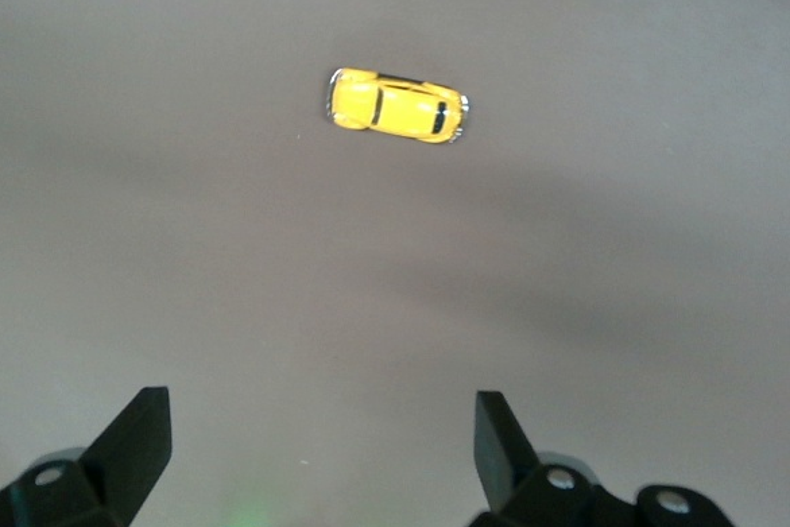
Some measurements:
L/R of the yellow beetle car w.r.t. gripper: Right.
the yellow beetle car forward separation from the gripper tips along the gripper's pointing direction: 0.256 metres.
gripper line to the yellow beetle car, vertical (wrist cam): 0.108 metres up.
